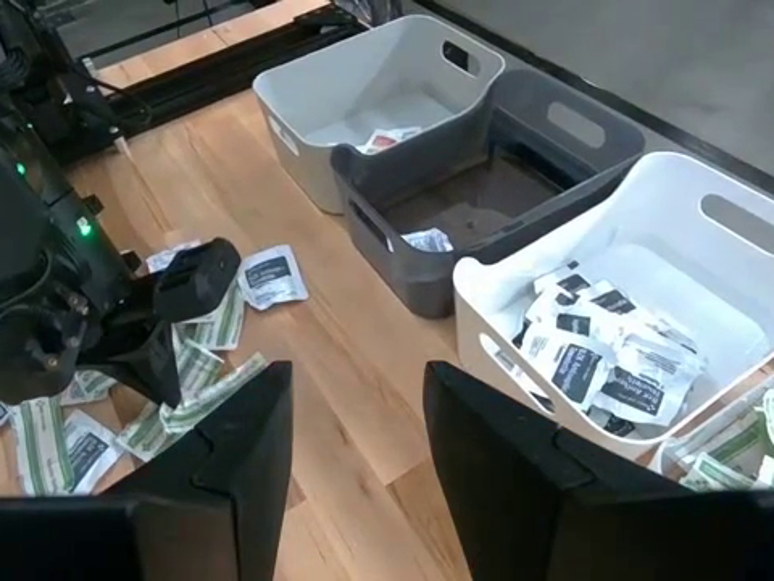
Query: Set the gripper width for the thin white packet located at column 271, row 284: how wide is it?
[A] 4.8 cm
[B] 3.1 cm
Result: A
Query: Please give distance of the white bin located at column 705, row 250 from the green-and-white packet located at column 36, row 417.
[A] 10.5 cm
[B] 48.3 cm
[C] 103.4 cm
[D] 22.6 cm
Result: B
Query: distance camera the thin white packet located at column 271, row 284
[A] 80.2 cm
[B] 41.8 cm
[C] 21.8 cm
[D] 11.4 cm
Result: B
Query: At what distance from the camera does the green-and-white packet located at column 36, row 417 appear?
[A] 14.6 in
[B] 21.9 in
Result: A
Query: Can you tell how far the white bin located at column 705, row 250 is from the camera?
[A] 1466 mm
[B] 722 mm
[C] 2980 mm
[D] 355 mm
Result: D
